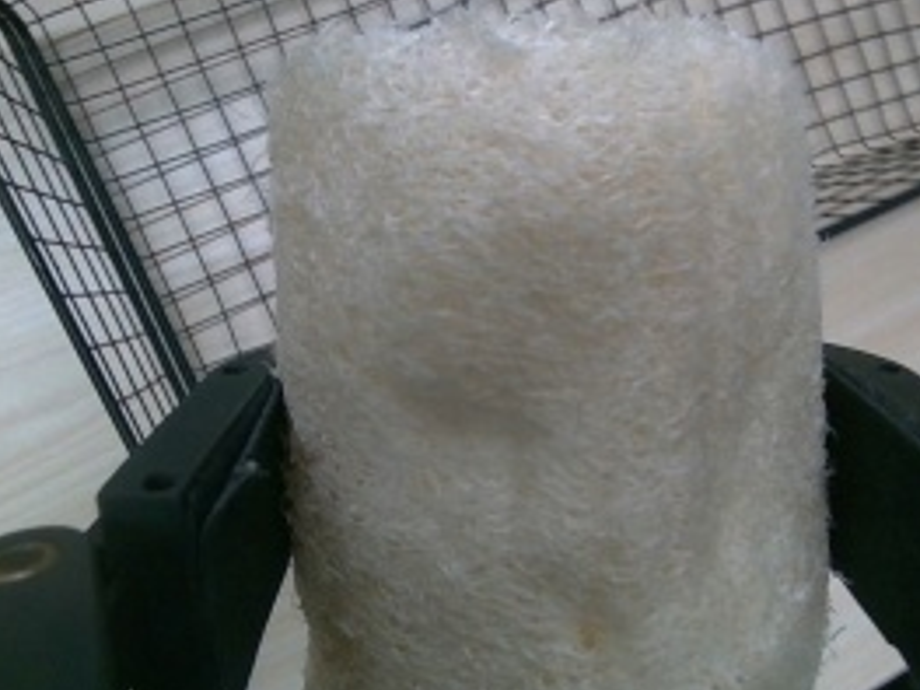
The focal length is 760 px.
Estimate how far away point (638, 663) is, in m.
0.072
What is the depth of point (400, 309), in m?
0.070
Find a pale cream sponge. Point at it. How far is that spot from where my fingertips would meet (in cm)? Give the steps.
Where the fingertips would meet: pixel (544, 397), depth ≈ 11.4 cm
Pale cream sponge: pixel (547, 278), depth ≈ 6.7 cm
Ahead = object depth - fingertip depth = 6.7 - 11.4 = -4.7 cm
Right of the fingertips ≈ -0.4 cm
Down from the fingertips ≈ -1.3 cm
Straight-line distance = √(ahead² + right² + down²) = √((-4.7)² + (-0.4)² + (-1.3)²) = 4.9 cm
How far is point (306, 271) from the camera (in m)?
0.075
